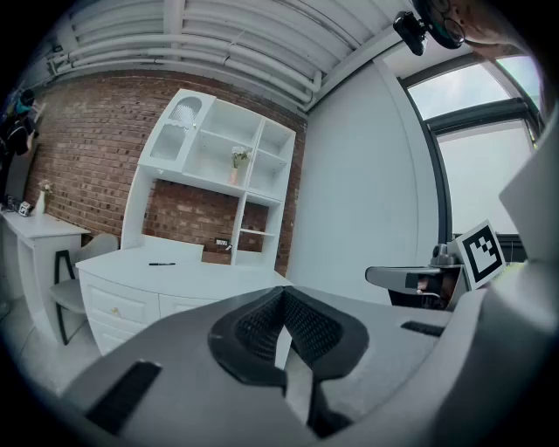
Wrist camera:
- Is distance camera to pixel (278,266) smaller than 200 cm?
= Yes
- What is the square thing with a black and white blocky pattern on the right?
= It is a printed fiducial marker, the kind a camera can use for tracking.
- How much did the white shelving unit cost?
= The photo can't tell us that.
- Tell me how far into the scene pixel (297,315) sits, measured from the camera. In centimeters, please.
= 8.4
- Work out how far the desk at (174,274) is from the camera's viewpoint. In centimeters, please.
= 47.9
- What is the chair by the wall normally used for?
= It is normally used for sitting on.
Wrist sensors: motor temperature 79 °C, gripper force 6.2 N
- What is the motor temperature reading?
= 79 °C
